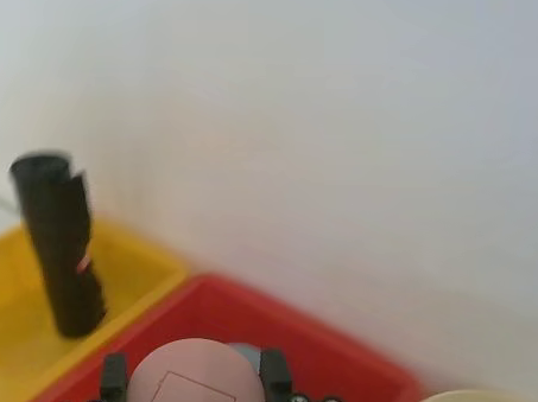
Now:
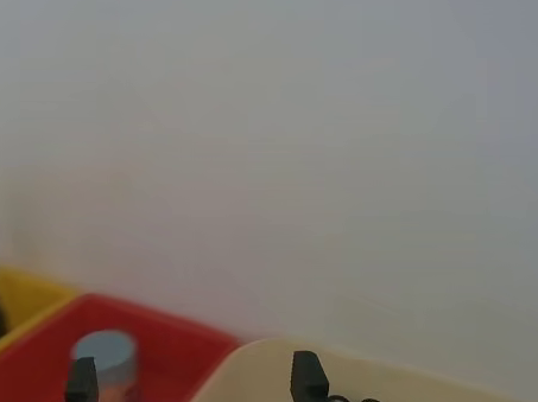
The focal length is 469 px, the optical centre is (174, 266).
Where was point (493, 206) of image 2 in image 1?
out of view
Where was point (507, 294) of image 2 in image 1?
out of view
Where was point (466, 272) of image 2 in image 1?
out of view
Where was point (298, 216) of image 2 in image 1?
out of view
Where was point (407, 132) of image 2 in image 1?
out of view
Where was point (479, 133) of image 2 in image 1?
out of view
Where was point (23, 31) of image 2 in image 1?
out of view
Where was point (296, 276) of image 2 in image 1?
out of view
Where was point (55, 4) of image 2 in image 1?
out of view
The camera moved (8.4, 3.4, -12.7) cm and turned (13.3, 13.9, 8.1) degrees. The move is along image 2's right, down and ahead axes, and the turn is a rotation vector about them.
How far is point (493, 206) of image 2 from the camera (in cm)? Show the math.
In image 1: out of view, so can't triangulate
Depth ≈ 31.7 cm
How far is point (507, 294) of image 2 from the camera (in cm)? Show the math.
In image 1: out of view, so can't triangulate
Depth ≈ 33.5 cm
